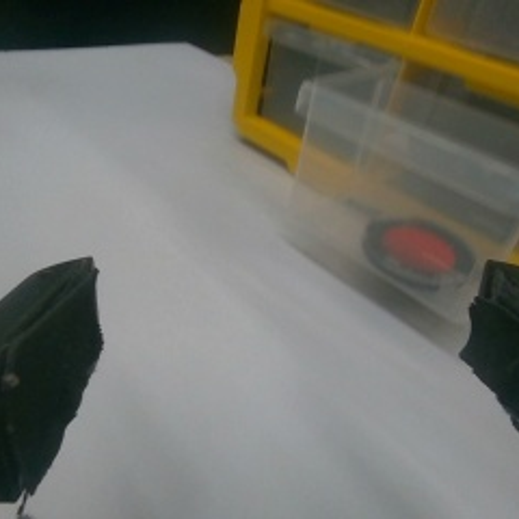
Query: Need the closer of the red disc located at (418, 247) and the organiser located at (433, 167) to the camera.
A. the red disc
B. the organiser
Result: B
